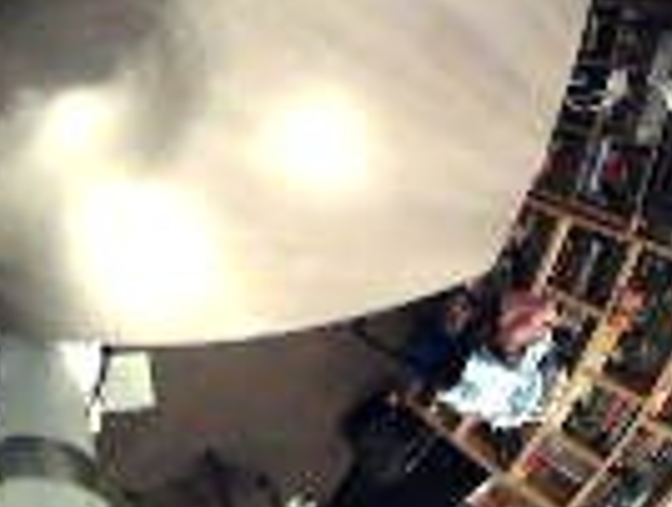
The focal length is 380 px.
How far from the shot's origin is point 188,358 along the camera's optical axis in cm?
140.6

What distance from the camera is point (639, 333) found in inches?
67.55

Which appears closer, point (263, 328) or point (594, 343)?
point (263, 328)

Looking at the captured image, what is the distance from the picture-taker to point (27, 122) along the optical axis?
18.1 cm

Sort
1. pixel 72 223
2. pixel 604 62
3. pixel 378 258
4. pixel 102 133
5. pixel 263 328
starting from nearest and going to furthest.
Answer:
pixel 102 133
pixel 72 223
pixel 263 328
pixel 378 258
pixel 604 62

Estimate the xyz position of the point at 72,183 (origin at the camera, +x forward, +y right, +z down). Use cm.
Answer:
(21.5, -16.6, -2.9)

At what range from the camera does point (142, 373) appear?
3.830ft

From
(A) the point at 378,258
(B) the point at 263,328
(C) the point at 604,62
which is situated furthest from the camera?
(C) the point at 604,62

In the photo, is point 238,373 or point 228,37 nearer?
point 228,37

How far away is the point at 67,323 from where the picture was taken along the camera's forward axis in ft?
0.862

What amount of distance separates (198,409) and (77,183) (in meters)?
1.557

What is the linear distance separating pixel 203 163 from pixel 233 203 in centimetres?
4.1

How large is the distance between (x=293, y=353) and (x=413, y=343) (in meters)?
0.785

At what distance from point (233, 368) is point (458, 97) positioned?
143.8 centimetres

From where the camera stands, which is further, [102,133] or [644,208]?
[644,208]

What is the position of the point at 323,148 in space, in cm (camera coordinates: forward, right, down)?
(30.2, -1.1, -8.4)

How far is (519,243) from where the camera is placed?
2.135 m

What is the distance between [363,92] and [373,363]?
1.945 m

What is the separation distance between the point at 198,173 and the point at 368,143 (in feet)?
0.492

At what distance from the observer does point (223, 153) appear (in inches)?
10.15

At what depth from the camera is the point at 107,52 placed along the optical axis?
7.19 inches

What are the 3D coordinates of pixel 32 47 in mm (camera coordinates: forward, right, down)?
(159, -178, -94)

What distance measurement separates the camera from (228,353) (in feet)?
4.906
